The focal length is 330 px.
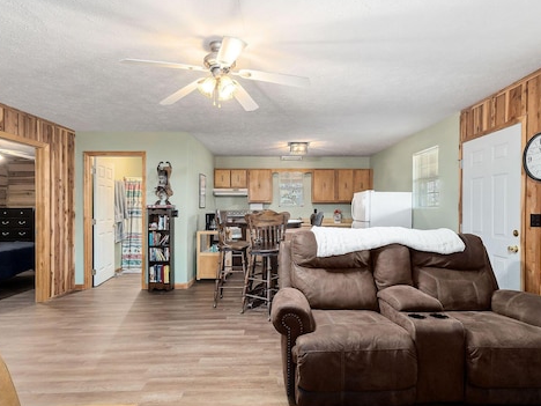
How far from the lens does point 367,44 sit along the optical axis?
7.51 feet

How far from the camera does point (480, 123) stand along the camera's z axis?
3471mm

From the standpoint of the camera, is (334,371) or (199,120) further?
(199,120)

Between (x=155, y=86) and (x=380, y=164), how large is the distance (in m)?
4.74

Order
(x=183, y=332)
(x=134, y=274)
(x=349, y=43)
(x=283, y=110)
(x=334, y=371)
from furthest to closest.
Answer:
(x=134, y=274)
(x=283, y=110)
(x=183, y=332)
(x=349, y=43)
(x=334, y=371)

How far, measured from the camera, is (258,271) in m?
5.70

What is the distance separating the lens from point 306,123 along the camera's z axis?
4.45 meters

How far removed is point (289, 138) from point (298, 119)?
43.8 inches

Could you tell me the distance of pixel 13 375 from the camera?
247 centimetres

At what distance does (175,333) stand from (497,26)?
3.53 m

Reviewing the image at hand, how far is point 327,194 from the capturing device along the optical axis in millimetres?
7177

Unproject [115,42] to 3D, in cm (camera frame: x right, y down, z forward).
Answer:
(-106, -109, 229)

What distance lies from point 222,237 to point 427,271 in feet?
8.41

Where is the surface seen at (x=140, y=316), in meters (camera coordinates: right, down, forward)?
(-1.46, 1.27, 3.77)

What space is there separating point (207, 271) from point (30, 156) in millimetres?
4298

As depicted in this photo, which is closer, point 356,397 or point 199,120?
point 356,397

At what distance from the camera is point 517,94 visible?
2928 millimetres

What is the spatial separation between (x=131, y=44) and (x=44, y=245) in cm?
337

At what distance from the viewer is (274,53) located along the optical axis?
2.44 metres

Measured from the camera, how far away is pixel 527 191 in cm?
279

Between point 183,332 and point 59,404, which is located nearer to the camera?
point 59,404

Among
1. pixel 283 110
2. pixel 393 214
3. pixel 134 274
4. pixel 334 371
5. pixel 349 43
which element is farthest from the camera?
pixel 134 274

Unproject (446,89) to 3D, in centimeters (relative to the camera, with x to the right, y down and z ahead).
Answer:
(170, -109, 315)
